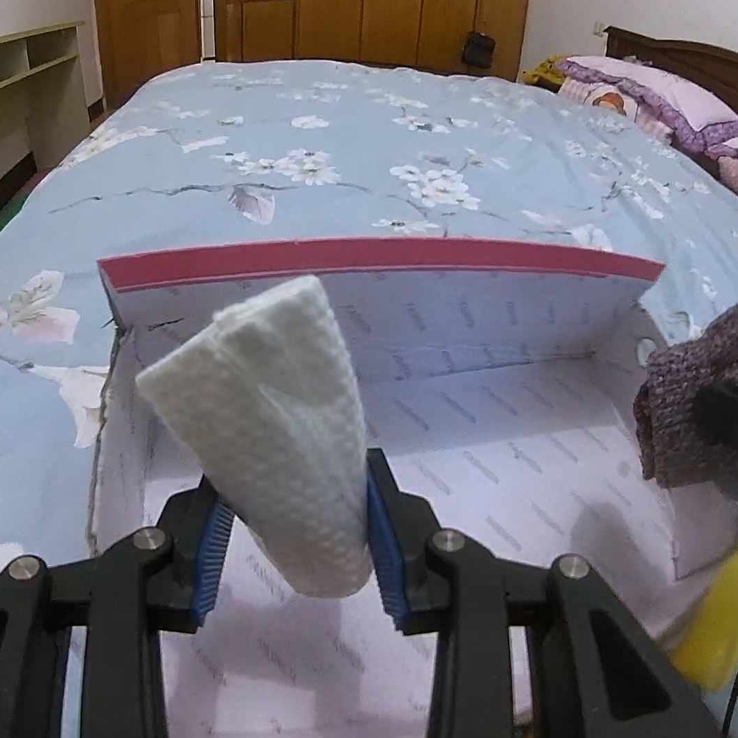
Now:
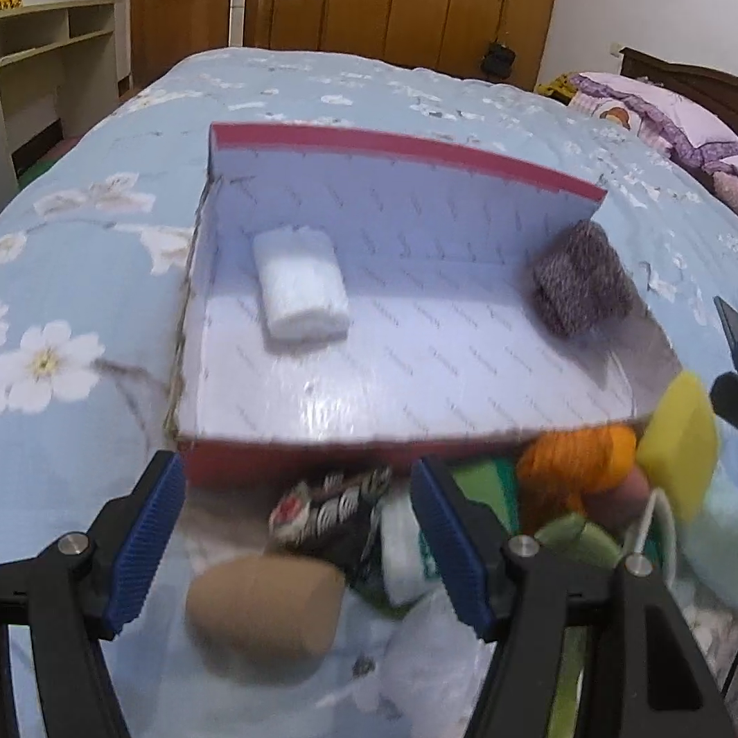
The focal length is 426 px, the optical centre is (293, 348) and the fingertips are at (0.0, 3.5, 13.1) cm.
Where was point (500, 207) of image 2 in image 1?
[530, 304]
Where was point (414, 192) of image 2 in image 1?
[412, 304]
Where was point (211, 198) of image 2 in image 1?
[126, 353]
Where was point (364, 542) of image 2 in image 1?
out of view
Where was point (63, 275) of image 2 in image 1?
out of view
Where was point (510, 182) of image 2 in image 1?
[545, 276]
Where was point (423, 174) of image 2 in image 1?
[426, 282]
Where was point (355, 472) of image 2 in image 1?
out of view
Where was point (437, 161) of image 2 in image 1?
[446, 266]
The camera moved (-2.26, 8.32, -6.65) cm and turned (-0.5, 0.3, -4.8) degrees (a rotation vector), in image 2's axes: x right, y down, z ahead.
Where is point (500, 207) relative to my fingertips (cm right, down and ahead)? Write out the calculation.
Same point in image 1: (530, 304)
Lens distortion: too large to triangulate
Depth by eye ≈ 25.3 cm
Right of the camera ≈ 14.0 cm
Down from the camera ≈ -9.6 cm
From the fingertips = (right, down, depth) - fingertips = (14.0, -9.6, 25.3) - (0.0, 3.5, 13.1) = (14.0, -13.1, 12.2) cm
If I closed now, would that point be between the fingertips? no
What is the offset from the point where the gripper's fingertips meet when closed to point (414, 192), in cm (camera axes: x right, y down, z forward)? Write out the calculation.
Same point in image 1: (412, 304)
Lens distortion: too large to triangulate
Depth by eye ≈ 24.8 cm
Right of the camera ≈ 7.6 cm
Down from the camera ≈ -9.9 cm
From the fingertips = (right, down, depth) - fingertips = (7.6, -9.9, 24.8) - (0.0, 3.5, 13.1) = (7.6, -13.4, 11.7) cm
If I closed now, would that point be between the fingertips? no
